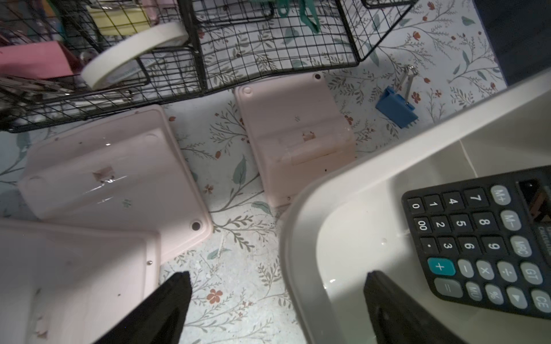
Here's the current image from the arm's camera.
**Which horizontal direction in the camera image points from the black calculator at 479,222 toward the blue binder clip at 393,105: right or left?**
left

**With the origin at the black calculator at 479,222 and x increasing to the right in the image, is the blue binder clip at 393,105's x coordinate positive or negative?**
negative

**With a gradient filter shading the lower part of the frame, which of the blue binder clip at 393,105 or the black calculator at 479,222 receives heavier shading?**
the black calculator

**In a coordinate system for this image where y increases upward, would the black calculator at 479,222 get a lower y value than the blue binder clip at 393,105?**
yes

